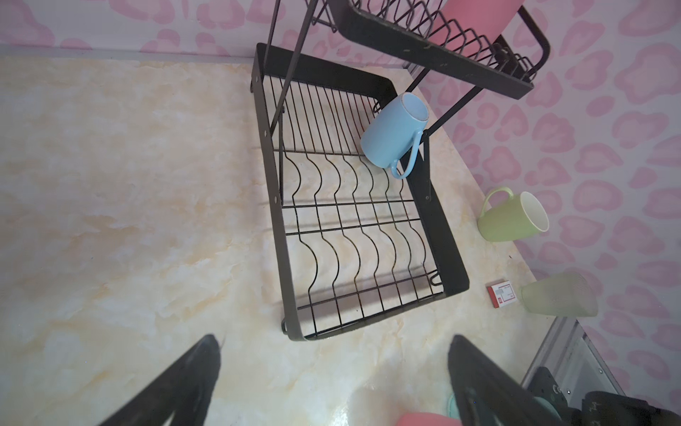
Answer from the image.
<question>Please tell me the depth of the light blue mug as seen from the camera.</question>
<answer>Approx. 39.2 cm.</answer>
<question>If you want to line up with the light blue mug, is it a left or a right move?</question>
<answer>Right.</answer>
